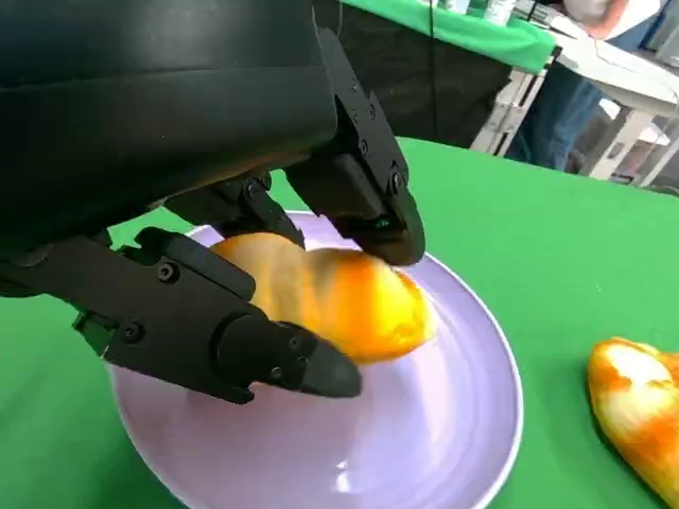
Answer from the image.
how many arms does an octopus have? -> eight
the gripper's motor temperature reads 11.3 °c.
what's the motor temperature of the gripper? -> 11.3 °c
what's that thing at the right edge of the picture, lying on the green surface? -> it looks like a piece of bread or a roll, golden-orange and pale in color.
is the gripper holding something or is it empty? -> holding something
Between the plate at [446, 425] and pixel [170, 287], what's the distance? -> 16.7 cm
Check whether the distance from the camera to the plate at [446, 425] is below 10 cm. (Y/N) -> N
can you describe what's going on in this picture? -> a black robot gripper has hold of a bread-like item over a light purple plate on a green table, with another similar item off to the right and a person partly visible in the background.
